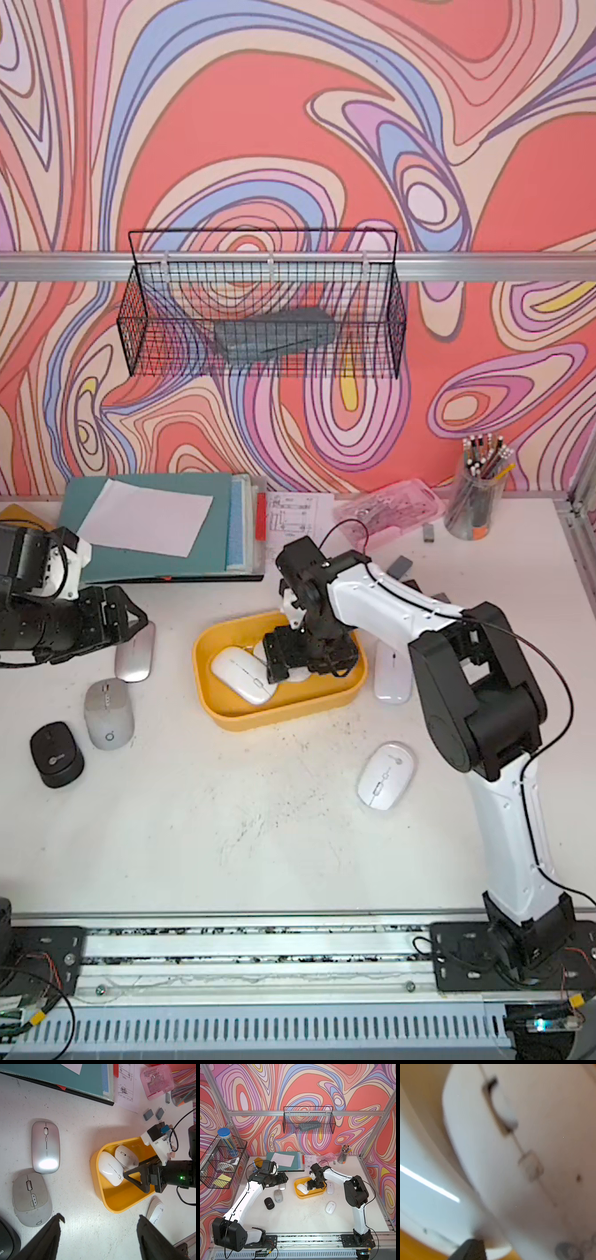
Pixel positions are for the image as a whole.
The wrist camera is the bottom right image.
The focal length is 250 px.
Query: Straight-line distance, the matte mouse located at 562,1154 to pixel 485,1172 in inches? Number only.
Result: 1.1
Query: how far pixel 411,1182 from pixel 436,1235
Measure in inches. Number only.
Result: 0.9
Query: Work out how far pixel 429,1198 is from pixel 451,1169. Measure in inches. Number only.
Result: 0.6
Query: What's the depth to the matte mouse located at 562,1154 in inches? Number only.
Result: 3.0
Query: Depth-wise, which is further back, pixel 485,1172 or pixel 436,1235?
Result: pixel 436,1235
Query: Find the distance between pixel 429,1198 and the camera. Measure in inches. Number only.
Result: 4.3
